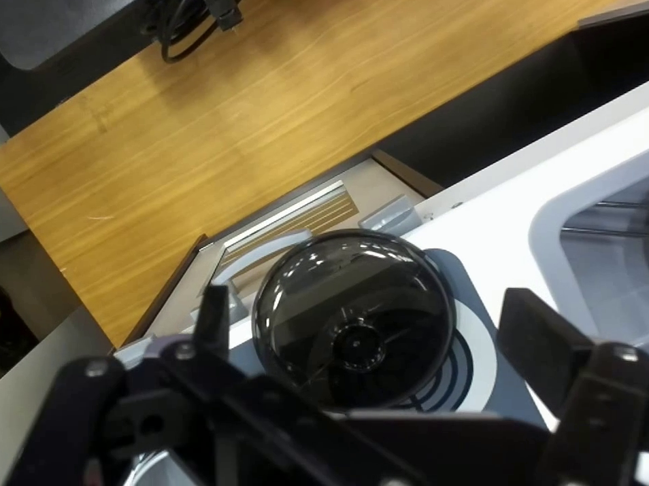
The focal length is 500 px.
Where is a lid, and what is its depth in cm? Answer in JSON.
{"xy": [356, 302], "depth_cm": 29.9}
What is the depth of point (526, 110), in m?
0.680
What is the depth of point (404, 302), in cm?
29.4
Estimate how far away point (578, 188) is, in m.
0.276
